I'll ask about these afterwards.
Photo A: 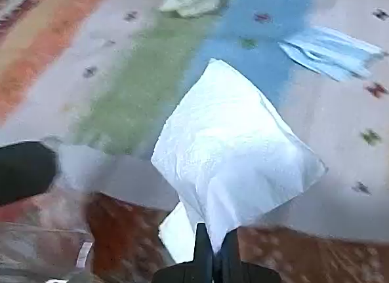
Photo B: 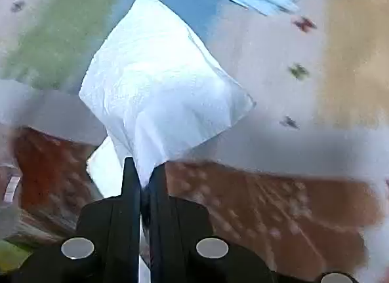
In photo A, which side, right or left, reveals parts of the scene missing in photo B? left
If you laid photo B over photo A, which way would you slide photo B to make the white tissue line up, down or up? down
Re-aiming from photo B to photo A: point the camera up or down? up
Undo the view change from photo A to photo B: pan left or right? left
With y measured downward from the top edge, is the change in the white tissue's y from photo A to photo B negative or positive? negative
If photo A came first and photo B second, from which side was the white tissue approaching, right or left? right
